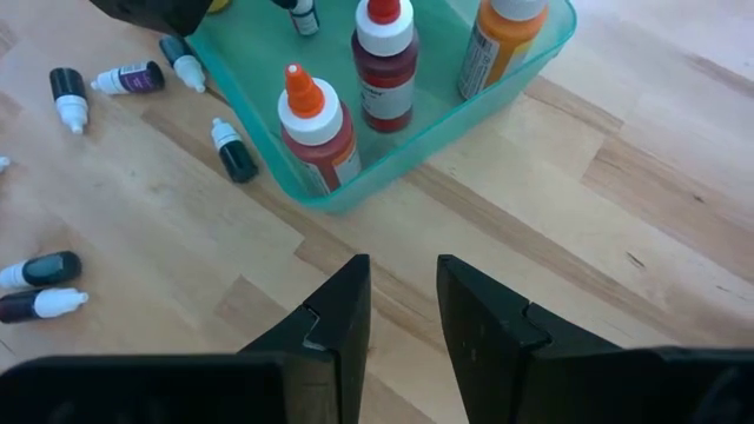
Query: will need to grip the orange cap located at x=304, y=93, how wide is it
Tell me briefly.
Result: Just about 0.013 m.
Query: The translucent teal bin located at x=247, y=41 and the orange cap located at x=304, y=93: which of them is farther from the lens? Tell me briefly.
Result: My answer is the translucent teal bin.
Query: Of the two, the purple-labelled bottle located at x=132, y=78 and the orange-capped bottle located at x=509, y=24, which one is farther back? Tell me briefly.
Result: It would be the purple-labelled bottle.
